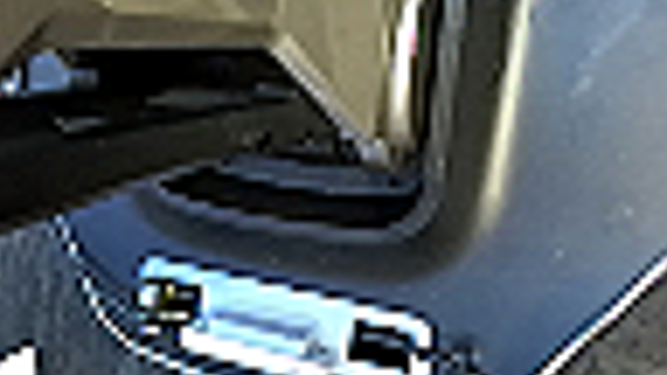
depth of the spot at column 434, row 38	35cm
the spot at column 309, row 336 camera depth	44cm
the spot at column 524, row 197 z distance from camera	38cm
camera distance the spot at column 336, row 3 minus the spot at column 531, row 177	-11cm
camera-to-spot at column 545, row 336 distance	39cm
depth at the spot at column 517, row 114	38cm
